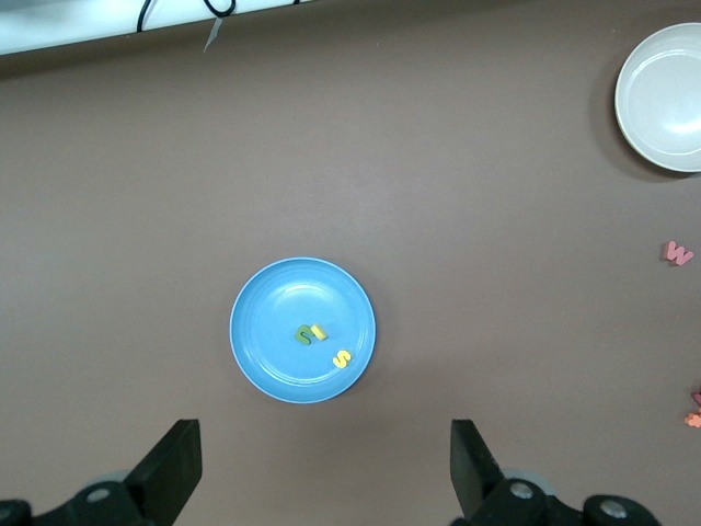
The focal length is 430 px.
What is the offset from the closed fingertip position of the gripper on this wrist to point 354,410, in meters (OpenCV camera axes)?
(0.011, 0.137, 0.427)

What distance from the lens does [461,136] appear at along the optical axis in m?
0.591

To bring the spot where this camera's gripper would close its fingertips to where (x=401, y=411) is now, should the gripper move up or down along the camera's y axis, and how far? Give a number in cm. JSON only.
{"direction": "down", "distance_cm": 13.7}

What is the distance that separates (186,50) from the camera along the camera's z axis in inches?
23.94

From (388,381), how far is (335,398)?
7.7 centimetres

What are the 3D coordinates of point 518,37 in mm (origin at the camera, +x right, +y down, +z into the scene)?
(231, -322, 590)

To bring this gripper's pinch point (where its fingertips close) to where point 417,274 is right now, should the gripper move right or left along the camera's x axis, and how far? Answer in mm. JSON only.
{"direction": "right", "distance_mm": 99}

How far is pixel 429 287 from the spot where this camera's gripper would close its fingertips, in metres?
0.443

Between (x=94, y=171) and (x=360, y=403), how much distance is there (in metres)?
0.507

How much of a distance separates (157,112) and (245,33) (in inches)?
6.73

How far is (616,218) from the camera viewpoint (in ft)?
1.909

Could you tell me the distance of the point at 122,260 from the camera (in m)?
0.607

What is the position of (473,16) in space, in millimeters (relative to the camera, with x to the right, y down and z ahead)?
(169, -353, 593)

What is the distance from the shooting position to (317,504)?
591mm

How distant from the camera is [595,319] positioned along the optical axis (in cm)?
58.1

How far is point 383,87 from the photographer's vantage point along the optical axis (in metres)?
0.596

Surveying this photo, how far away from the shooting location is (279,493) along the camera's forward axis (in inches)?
23.37

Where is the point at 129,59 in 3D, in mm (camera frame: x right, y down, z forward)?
(-326, -302, 611)

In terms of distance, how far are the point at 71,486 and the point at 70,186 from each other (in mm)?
431

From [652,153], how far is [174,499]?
2.215 feet

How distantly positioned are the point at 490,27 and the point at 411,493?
2.168 feet

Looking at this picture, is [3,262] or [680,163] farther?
[3,262]

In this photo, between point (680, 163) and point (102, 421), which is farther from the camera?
point (102, 421)

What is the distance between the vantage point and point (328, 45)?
600 mm
